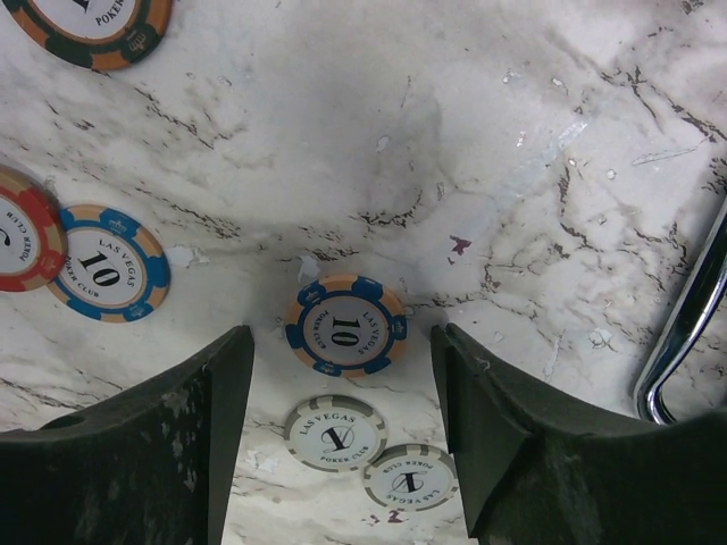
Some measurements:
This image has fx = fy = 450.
Q1. How far is the surface at 268,200 from me, looking through this camera (m)?
A1. 0.128 metres.

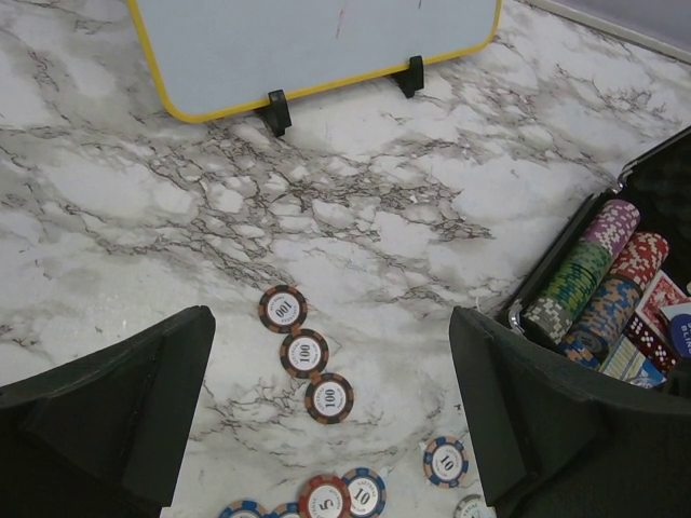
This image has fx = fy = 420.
Q2. How far is the surface at 327,398 from me, looking through this camera (m)?
A2. 0.338 metres.

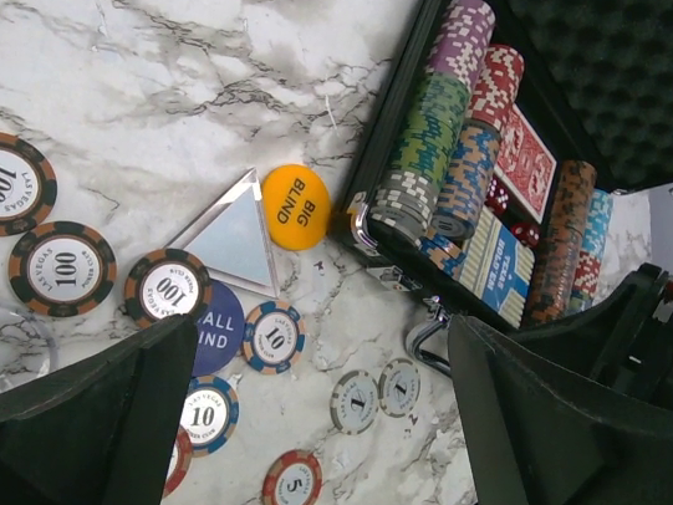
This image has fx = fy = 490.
Q3. How far is the surface at 485,271 from me, looking through this camera (m)?
A3. 0.354 metres.

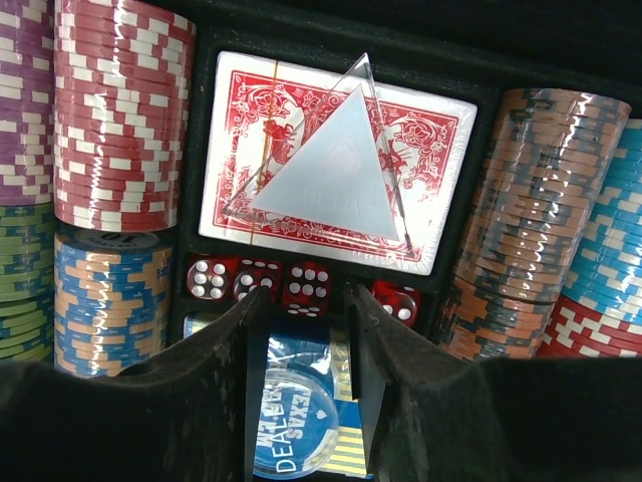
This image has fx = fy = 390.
Q4. How far is the surface at 395,308 from me, looking through this camera (m)?
A4. 0.156 metres.

